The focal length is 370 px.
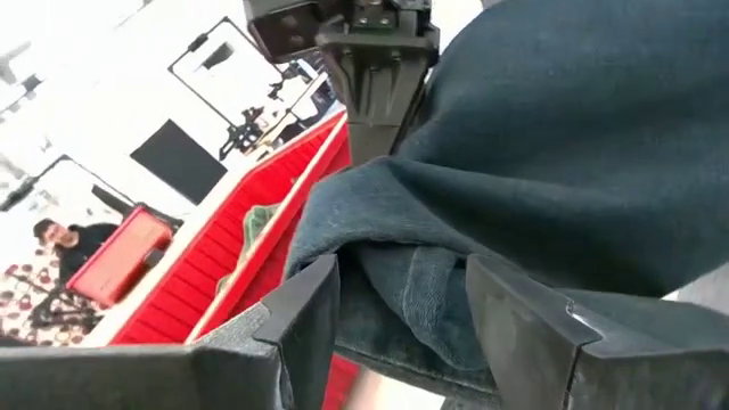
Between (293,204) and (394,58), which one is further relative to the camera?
(293,204)

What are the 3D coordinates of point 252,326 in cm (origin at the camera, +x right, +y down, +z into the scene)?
(-2.0, 2.1, 6.5)

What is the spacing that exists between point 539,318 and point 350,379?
428 millimetres

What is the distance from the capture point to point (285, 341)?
6.1cm

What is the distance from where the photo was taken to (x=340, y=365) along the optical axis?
1.448ft

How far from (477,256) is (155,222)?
1815mm

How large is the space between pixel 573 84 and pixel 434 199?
77mm

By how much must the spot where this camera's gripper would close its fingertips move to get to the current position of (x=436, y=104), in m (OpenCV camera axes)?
(0.025, -0.072, 0.078)

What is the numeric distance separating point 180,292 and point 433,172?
609 mm

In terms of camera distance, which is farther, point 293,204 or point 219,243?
point 219,243

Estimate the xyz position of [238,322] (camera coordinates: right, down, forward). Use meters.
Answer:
(-0.023, 0.020, 0.066)

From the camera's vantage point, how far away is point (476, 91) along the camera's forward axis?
16.9cm

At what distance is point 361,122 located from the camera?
0.667 ft

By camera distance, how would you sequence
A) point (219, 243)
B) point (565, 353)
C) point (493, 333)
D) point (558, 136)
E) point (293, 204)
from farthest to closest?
point (219, 243) → point (293, 204) → point (558, 136) → point (493, 333) → point (565, 353)

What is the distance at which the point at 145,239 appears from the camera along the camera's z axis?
1600 millimetres

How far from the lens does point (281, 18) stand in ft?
0.687

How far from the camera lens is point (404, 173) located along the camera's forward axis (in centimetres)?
15.2

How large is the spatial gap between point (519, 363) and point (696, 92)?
0.462ft

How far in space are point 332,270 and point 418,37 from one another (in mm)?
142

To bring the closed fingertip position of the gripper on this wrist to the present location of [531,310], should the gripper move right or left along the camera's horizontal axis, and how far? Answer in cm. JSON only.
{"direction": "right", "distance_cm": 2.1}

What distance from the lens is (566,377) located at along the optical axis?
6.1 centimetres

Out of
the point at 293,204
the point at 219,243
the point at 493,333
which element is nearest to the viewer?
the point at 493,333

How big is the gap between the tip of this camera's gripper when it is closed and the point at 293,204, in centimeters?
32.1

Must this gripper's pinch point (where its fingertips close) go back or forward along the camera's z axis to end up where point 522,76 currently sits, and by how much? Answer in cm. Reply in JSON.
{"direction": "forward", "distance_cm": 5.1}

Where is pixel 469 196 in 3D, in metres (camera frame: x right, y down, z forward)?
(0.041, -0.005, 0.148)

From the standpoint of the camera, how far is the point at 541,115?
0.159 metres
